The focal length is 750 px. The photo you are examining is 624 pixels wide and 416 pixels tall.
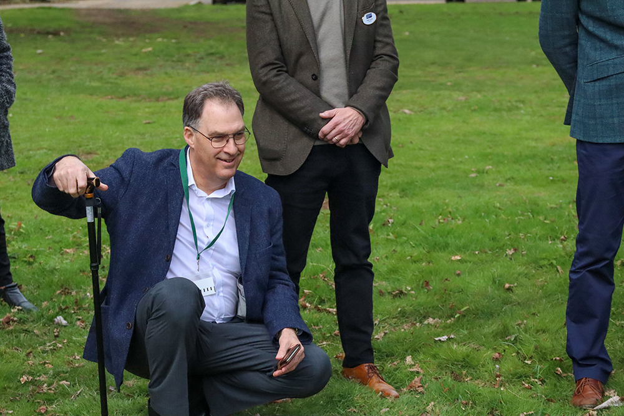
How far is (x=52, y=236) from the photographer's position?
696 cm

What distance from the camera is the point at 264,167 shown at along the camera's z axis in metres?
4.04

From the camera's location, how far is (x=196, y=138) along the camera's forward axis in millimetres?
3375

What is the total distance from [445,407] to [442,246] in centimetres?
281

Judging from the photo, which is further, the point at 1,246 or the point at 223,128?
the point at 1,246

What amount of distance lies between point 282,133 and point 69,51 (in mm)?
17450

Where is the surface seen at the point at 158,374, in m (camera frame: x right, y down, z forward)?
(-0.66, 0.72, 3.23)

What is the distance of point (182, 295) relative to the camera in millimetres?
3189

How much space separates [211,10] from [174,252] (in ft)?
89.7

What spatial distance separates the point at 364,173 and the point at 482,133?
7924mm

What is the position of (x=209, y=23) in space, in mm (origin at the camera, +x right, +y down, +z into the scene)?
(-3497, -6292, 25641)

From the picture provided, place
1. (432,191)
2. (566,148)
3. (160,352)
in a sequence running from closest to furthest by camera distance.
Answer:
(160,352), (432,191), (566,148)

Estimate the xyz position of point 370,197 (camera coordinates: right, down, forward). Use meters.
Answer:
(0.32, -0.06, 4.10)

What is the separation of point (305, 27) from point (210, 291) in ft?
4.78

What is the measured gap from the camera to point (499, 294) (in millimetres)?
5484

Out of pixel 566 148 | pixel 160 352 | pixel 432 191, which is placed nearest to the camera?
pixel 160 352

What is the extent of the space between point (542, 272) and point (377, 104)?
2.61 m

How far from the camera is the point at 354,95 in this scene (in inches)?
158

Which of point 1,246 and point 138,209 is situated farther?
point 1,246

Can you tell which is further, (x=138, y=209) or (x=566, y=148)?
(x=566, y=148)

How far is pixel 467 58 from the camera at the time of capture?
19734 mm

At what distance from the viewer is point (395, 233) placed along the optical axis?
23.0 feet

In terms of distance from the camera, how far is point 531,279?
5754 mm
